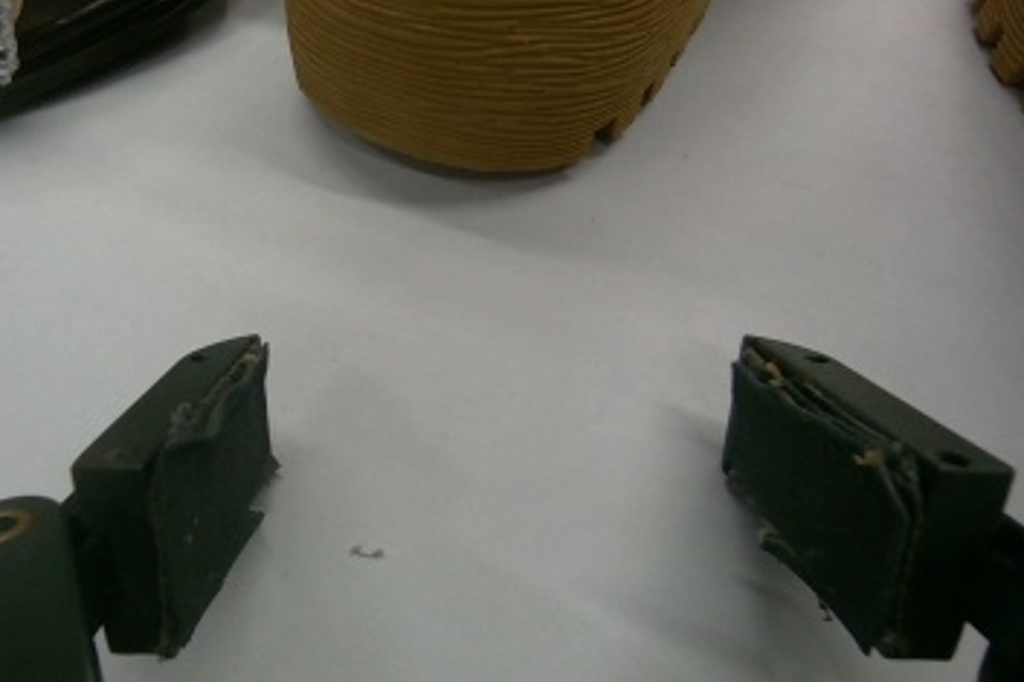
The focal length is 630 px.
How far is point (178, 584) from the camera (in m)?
0.065
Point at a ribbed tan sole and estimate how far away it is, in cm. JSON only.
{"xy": [480, 79], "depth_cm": 11.8}
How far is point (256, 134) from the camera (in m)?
0.152
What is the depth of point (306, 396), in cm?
11.2
